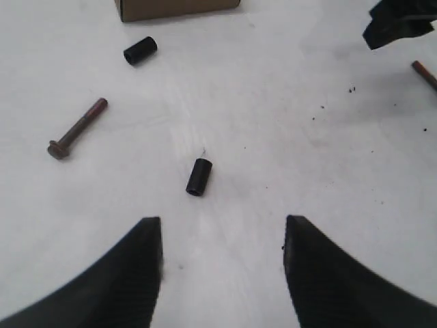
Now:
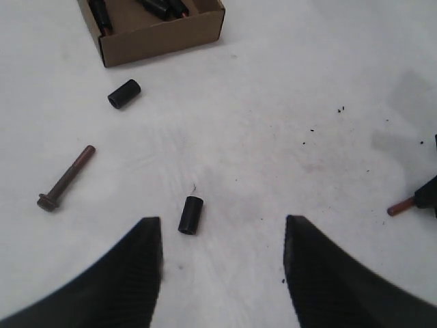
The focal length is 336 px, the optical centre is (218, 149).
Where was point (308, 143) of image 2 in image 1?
[318, 119]
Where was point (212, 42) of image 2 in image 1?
[232, 8]
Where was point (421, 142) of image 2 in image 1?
[425, 129]
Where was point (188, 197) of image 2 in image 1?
[197, 159]
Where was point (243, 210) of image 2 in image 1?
[250, 177]
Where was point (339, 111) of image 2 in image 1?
[350, 90]
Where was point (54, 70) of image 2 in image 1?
[70, 18]
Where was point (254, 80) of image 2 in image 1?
[269, 51]
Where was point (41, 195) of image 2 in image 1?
[51, 142]
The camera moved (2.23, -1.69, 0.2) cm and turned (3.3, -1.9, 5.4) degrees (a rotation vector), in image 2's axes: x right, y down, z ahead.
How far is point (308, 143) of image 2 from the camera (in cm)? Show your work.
In image 1: (318, 119)
Lens distortion: small
Without the rotation = (318, 119) rotated by (-3.3, 1.9, -5.4) degrees = (327, 128)
Shift in x = 327 - 308 = 19 px
Pixels from centre = 327 - 218 = 109 px
Depth = (focal length * move right - pixels from centre * move ahead) / shift = (336 * 2.23 - 109 * 0.2) / 19 = (749.28 - 21.8) / 19 = 727.48 / 19 = 38.3 cm
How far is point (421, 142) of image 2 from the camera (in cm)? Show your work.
In image 1: (425, 129)
Lens distortion: small
Without the rotation = (425, 129) rotated by (-3.3, 1.9, -5.4) degrees = (438, 128)
Shift in x = 438 - 421 = 17 px
Pixels from centre = 438 - 218 = 220 px
Depth = (focal length * move right - pixels from centre * move ahead) / shift = (336 * 2.23 - 220 * 0.2) / 17 = (749.28 - 44) / 17 = 705.28 / 17 = 41.5 cm
